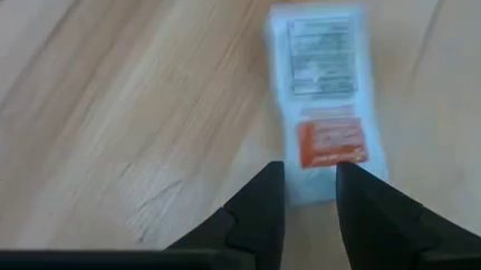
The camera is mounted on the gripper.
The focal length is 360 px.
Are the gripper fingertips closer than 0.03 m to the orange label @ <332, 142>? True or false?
true
